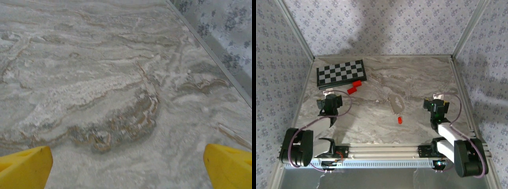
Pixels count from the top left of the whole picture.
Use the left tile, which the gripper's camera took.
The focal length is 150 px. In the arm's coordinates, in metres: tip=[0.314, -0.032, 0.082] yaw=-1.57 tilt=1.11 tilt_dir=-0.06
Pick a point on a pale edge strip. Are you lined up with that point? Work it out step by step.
Pale edge strip: pixel (215, 59)
Spot straight below the gripper: (120, 174)
Error right in the image ~ 0.167 m
Error up in the image ~ 0.186 m
Image right, in the arm's axes = (cos(yaw), sin(yaw)) = (cos(-1.57), sin(-1.57)) = (0.001, -1.000)
Image up, in the arm's axes = (-sin(yaw), cos(yaw)) = (1.000, 0.001)
Move = error right * image right + error up * image up = 0.167 * (0.001, -1.000) + 0.186 * (1.000, 0.001) = (0.186, -0.167) m
New position = tip + move = (0.314, -0.032) + (0.186, -0.167) = (0.500, -0.199) m
Length of the move = sqrt(0.186**2 + (-0.167)**2) = 0.250 m
Lined up (within 0.02 m)? 0.250 >= 0.02, so no
